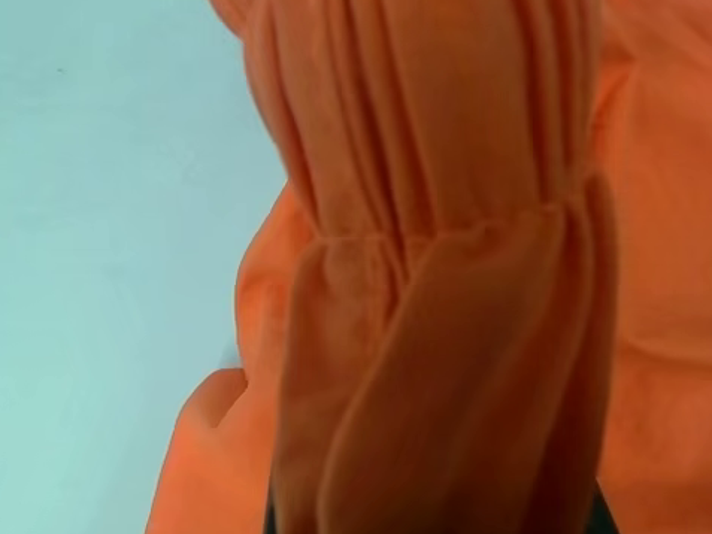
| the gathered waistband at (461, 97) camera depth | 80 millimeters |
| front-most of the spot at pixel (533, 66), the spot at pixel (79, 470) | The spot at pixel (533, 66) |
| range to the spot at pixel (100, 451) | 239 millimeters |
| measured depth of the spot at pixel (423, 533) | 74 millimeters |
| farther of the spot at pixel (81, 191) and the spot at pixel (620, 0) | The spot at pixel (81, 191) |
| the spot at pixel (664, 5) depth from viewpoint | 177 millimeters |
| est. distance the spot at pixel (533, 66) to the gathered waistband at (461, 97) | 12 millimeters |
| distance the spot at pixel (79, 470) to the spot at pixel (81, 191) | 130 millimeters |
